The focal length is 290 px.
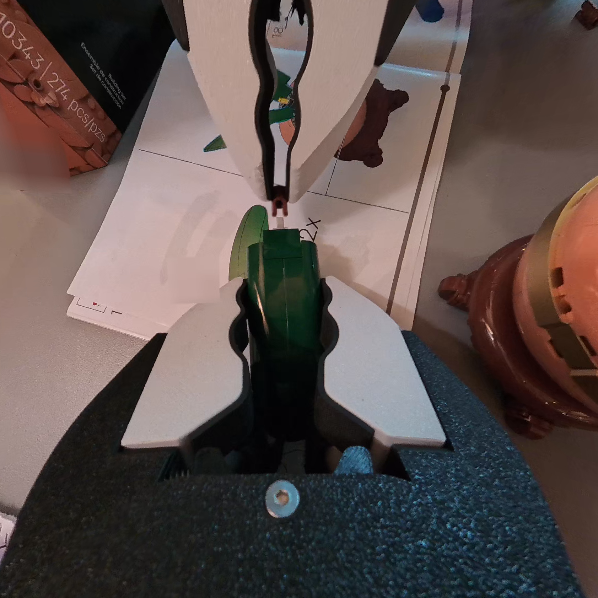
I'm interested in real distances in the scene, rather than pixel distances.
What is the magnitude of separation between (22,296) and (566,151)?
12.16 inches

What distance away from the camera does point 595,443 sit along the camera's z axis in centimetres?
12.6

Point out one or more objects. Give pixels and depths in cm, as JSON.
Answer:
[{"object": "green leaf assembly", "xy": [283, 291], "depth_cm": 11.6}, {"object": "instruction booklet", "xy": [148, 239], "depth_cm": 15.9}]

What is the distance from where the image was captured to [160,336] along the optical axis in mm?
90

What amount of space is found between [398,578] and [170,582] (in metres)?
0.033

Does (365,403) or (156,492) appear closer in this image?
(156,492)

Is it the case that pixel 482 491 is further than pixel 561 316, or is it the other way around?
pixel 561 316

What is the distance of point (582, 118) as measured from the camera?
0.552 ft

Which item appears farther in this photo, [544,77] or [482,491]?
[544,77]

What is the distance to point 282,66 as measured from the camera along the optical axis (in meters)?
0.184

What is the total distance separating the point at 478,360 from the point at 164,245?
0.558 feet

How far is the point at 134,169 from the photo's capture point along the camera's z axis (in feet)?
0.561

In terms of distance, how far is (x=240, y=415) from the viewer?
7.0 cm

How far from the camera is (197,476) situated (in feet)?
0.170

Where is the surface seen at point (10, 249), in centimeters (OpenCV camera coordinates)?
(-17.3, -2.9, 16.0)

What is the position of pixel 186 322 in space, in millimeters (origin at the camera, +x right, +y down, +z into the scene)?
(-40, 8, 96)

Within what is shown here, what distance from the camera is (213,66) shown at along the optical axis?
0.096m

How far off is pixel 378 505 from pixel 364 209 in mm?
139
